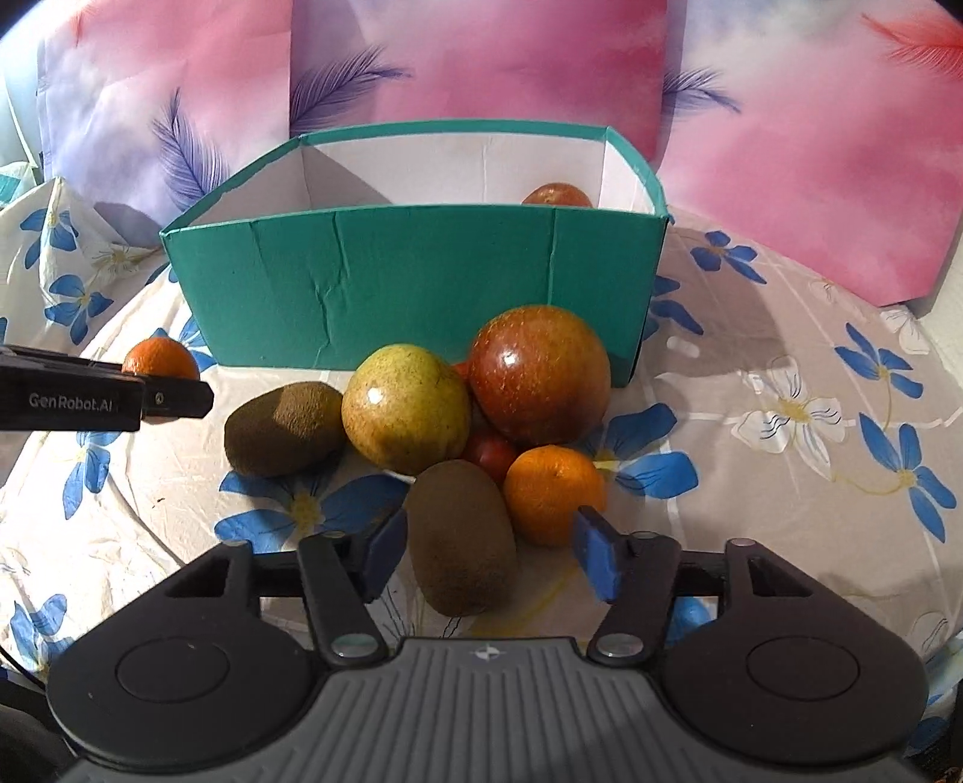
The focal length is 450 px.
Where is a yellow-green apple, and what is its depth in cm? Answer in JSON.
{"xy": [405, 417], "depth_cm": 18.7}
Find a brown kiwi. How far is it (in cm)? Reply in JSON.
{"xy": [463, 536], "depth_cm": 16.2}
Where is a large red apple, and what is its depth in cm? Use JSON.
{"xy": [537, 373], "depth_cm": 18.5}
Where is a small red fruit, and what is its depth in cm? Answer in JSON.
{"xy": [489, 452], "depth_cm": 20.5}
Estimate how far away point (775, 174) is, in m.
0.360
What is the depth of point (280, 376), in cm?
27.3
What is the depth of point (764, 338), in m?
0.296
